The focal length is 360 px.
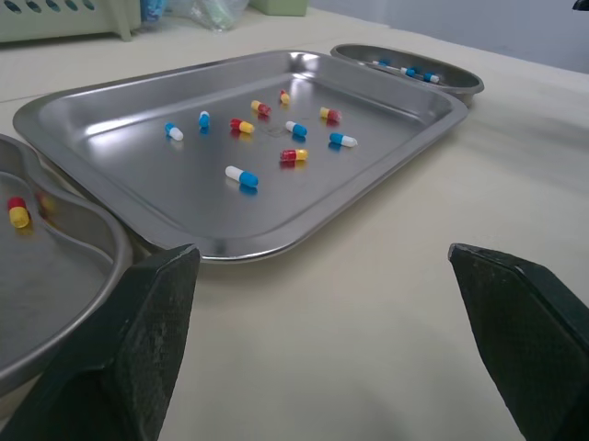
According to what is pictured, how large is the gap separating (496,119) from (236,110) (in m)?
0.257

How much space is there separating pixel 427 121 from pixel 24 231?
0.308 meters

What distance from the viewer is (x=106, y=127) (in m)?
0.256

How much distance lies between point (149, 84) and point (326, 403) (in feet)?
0.862

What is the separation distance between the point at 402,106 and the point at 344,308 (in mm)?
258

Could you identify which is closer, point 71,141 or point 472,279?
point 472,279

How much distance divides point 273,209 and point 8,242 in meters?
0.122

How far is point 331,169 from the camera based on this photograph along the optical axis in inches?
9.67

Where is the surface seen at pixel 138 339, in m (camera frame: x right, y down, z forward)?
(-0.027, 0.020, 0.062)

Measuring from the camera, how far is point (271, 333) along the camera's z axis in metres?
0.141

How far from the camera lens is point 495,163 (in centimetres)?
28.3

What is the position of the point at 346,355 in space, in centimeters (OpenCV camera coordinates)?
(1.9, 5.1, 13.7)

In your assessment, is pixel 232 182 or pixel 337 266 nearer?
pixel 337 266

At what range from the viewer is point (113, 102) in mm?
261

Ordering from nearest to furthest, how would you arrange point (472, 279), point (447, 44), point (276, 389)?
point (472, 279) → point (276, 389) → point (447, 44)

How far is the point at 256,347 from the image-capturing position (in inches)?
5.33

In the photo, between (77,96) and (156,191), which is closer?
(156,191)

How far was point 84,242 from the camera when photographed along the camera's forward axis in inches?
6.01

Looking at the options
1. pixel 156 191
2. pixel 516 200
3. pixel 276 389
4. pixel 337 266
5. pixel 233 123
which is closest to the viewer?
pixel 276 389

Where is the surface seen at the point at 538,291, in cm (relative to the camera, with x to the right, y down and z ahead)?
(4.6, 1.4, 6.8)

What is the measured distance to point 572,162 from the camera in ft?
0.987

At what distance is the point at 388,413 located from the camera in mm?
120

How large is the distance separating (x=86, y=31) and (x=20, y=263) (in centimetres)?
37.6
